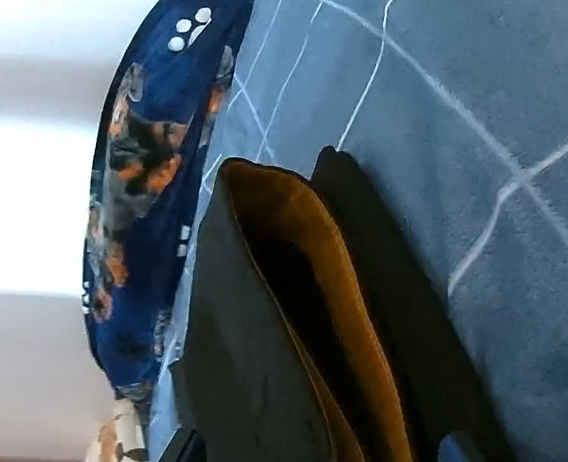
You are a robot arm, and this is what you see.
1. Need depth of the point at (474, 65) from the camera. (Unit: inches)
5.6 in
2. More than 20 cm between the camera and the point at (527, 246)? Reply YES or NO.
NO
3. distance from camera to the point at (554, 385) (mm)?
98 mm
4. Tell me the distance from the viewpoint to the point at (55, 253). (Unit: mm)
807 mm
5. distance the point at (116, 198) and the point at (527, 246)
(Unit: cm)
58.2 cm
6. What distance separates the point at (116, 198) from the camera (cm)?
60.2 cm
